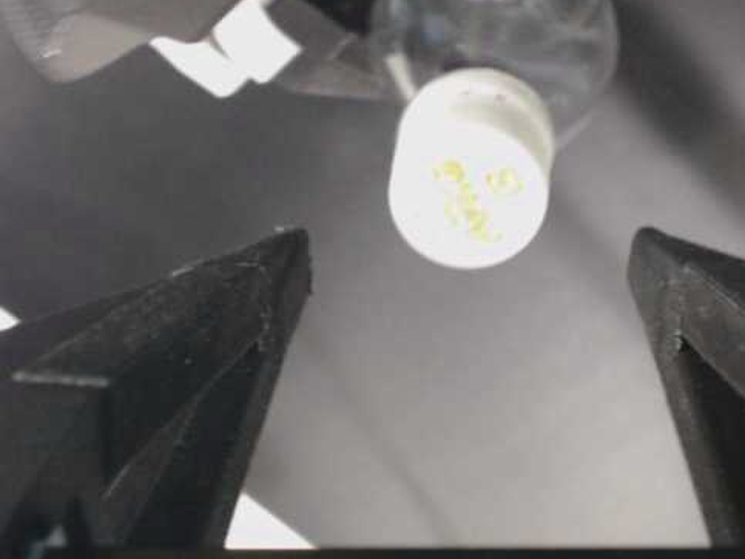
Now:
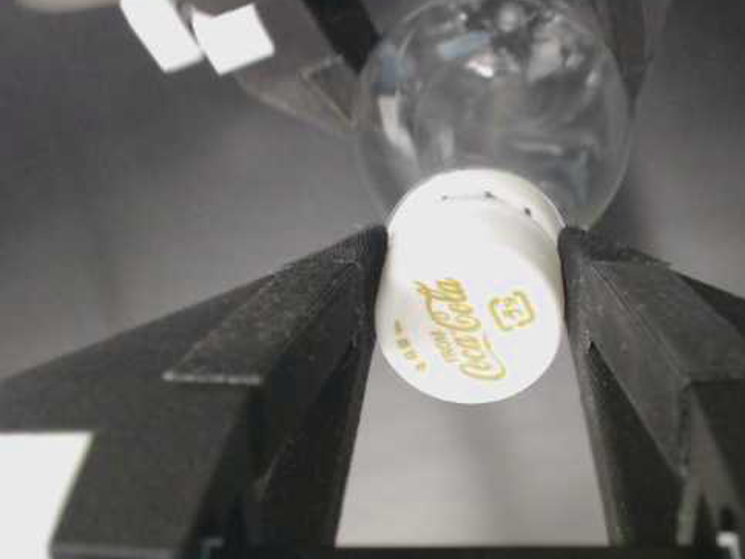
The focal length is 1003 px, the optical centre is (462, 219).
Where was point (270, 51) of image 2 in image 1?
[297, 51]
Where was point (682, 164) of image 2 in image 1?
[723, 7]
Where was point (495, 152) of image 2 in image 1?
[492, 63]
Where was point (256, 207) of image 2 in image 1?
[372, 190]
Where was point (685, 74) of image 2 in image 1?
out of view
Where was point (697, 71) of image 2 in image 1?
out of view
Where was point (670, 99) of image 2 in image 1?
out of view
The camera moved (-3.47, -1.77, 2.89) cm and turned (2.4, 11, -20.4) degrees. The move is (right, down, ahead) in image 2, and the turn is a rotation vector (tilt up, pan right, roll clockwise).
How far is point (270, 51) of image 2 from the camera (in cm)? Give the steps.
Same point in image 1: (297, 51)
Lens distortion: small
Corrected for the turn = (297, 51) rotated by (-2.4, -11, 20.4) degrees = (162, 3)
Disparity in x = 162 - 270 = -108 px
Pixels from centre = 162 - 462 = -300 px
Depth = (focal length · move right - pixels from centre · move ahead) / disparity = (1003 · (-3.47) - (-300) · 2.89) / (-108) = (-3480.41 - (-867)) / (-108) = -2613.41 / (-108) = 24.2 cm
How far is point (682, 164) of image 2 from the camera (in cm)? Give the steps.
Same point in image 1: (723, 7)
Lens distortion: small
Corrected for the turn = (723, 7) rotated by (-2.4, -11, 20.4) degrees = (575, 123)
Disparity in x = 575 - 682 = -107 px
Pixels from centre = 575 - 462 = 113 px
Depth = (focal length · move right - pixels from centre · move ahead) / disparity = (1003 · (-3.47) - 113 · 2.89) / (-107) = (-3480.41 - 326.57) / (-107) = -3806.98 / (-107) = 35.6 cm
